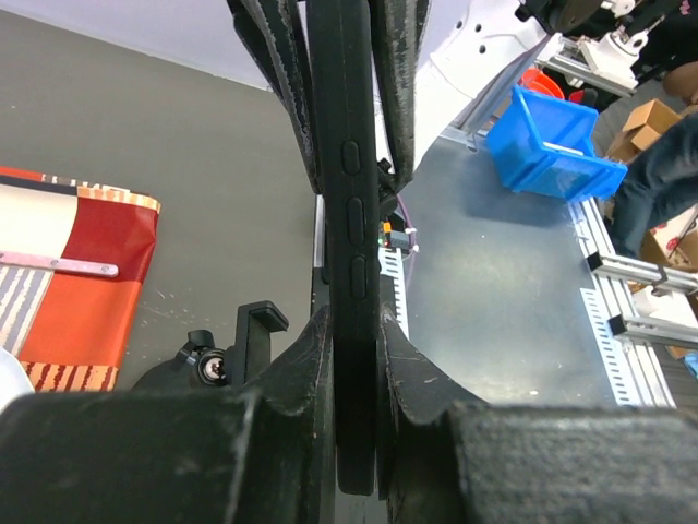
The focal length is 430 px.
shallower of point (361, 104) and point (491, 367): Point (361, 104)
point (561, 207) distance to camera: 826 millimeters
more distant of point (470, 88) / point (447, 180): Point (447, 180)
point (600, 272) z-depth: 754 millimeters
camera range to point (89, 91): 562 millimeters
